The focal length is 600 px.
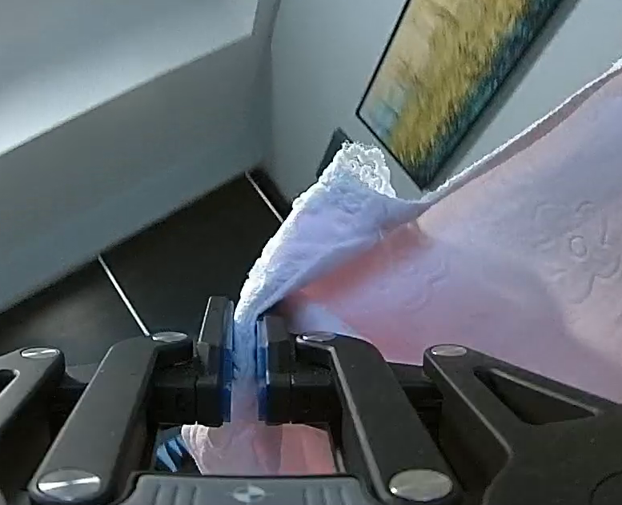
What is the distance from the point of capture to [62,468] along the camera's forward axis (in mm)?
64

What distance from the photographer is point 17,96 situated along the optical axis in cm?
208.8

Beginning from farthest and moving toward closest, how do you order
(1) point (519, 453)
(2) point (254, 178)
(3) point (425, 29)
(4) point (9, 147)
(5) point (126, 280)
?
(2) point (254, 178) → (5) point (126, 280) → (4) point (9, 147) → (3) point (425, 29) → (1) point (519, 453)

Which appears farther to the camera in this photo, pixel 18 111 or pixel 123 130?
pixel 123 130

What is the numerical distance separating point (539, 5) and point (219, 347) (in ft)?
4.968

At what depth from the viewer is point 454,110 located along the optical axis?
185.2cm

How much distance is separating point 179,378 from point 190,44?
8.075ft

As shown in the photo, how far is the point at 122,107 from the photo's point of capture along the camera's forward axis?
2303 millimetres

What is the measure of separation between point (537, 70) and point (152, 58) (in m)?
1.530

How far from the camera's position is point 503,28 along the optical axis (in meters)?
1.495

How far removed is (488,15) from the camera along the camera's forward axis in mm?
1506

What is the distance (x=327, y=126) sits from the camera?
2.596 m

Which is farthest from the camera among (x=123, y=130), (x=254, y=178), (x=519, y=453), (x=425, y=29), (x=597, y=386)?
(x=254, y=178)

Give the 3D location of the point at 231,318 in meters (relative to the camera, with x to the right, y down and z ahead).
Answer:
(-0.017, 0.015, 0.131)

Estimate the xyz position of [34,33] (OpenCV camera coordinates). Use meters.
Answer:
(-1.033, -0.805, 1.950)

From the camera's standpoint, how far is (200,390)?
10.1cm

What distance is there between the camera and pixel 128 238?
9.873ft

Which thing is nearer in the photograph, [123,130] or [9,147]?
[9,147]

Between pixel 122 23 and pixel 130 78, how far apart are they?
0.810ft

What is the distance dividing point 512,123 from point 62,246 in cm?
217.3

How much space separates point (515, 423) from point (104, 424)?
0.054 meters

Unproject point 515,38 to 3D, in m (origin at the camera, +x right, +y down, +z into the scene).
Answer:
(0.569, -0.561, 1.480)

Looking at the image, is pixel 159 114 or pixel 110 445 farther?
pixel 159 114
